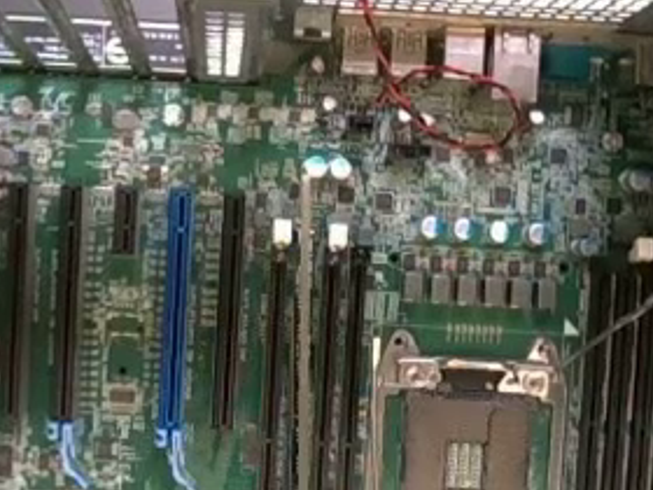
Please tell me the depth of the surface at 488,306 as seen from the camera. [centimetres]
It's 36 cm away.
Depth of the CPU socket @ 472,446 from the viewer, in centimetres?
36 cm.
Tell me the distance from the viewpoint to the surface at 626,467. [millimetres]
368 mm.
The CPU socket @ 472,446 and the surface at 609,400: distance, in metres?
That's roughly 0.06 m.
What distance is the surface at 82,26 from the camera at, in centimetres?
28 cm.
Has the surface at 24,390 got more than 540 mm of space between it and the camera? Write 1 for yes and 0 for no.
0
